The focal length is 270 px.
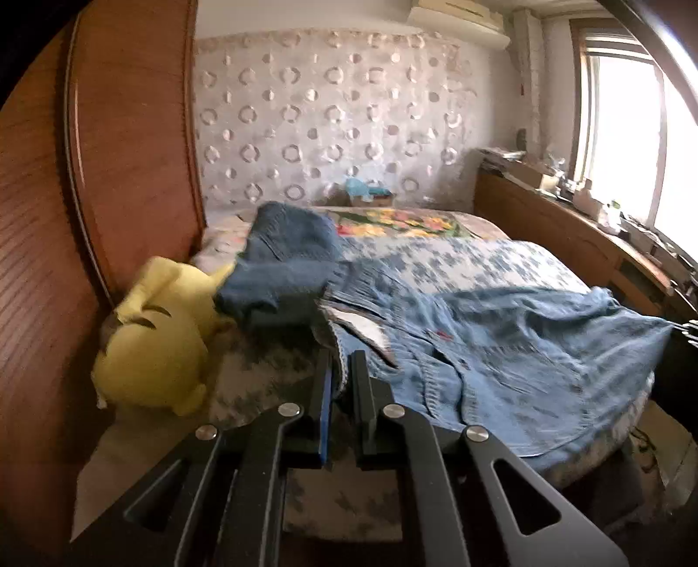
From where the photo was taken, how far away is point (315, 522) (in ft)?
0.470

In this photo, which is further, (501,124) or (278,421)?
(501,124)

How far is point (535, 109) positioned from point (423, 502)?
2.452m

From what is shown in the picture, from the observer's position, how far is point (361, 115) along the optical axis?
168.2 centimetres

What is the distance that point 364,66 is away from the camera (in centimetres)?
144.7

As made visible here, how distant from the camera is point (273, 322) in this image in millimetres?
273

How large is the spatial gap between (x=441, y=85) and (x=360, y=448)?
7.625ft

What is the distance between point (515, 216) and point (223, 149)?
221.9 cm

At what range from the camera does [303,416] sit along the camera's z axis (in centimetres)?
7.4

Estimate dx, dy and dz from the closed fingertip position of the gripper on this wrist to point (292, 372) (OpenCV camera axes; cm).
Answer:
(-4.9, 4.5, 13.3)

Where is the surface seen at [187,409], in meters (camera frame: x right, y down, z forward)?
(-0.286, 0.217, 0.410)

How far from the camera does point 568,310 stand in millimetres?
301

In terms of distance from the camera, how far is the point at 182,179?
0.887 m

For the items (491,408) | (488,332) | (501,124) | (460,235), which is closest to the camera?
(491,408)

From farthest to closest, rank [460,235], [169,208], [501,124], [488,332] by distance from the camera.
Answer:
1. [501,124]
2. [460,235]
3. [169,208]
4. [488,332]

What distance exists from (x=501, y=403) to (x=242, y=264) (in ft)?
1.107

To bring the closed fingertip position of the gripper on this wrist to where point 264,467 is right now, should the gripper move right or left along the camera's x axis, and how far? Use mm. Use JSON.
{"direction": "left", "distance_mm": 18}

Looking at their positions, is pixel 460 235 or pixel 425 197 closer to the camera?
pixel 460 235

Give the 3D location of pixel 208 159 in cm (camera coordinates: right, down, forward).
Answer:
(-103.0, -102.8, 172.9)

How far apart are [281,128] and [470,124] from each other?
1.495 m

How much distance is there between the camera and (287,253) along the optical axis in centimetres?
36.5

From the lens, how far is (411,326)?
0.253 metres

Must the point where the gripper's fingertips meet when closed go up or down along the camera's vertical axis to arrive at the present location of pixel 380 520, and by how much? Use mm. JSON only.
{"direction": "down", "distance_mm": 134}

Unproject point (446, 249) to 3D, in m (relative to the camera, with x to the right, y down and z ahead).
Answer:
(0.205, -0.086, 0.500)

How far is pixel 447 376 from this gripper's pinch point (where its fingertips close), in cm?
13.4

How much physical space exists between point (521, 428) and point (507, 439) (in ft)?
0.064

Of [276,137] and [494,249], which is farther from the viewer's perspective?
[276,137]
